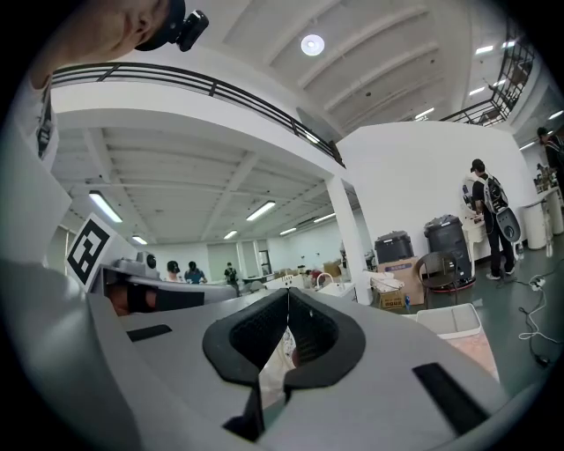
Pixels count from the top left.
Point <197, 138> has a depth from the camera of 1.19 m.
Looking through the camera, point <227, 250> is about 5.71 m away.
The z-distance from the camera to point <292, 201> is 3.62 m.
Judging by eye, point <165, 180> is 1.61 m from the camera.
In the comparison between point <256, 129> and point <290, 191>, the closer to the camera is point <256, 129>.
The real-world distance between point <197, 138> and point <292, 201> is approximately 2.72 m.
